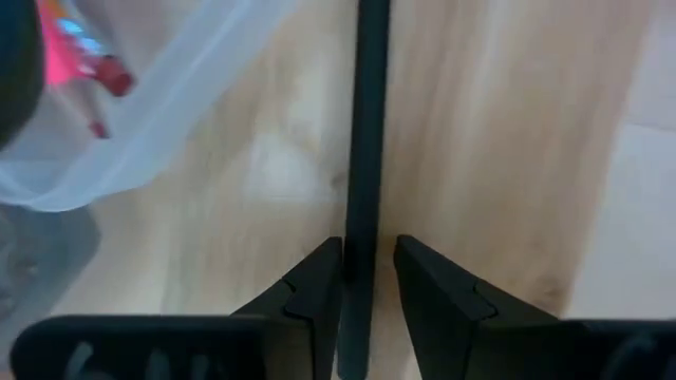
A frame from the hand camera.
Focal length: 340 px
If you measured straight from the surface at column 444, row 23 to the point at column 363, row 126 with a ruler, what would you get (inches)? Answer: 1.6
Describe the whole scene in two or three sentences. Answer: A long, thin, dark stick-like object runs down the middle of the view over a light wooden surface, with its lower end between two black gripper fingers. At the upper left is part of a translucent whitish container with some colourful things in it, including something bright pink and something dark red. The picture is a little blurry.
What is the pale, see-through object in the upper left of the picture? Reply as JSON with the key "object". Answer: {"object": "translucent plastic container"}
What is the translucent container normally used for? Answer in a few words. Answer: Holding or storing small items
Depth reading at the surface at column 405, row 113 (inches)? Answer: 4.2
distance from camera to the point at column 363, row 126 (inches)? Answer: 4.1
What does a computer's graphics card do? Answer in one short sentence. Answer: It produces the images shown on the screen.
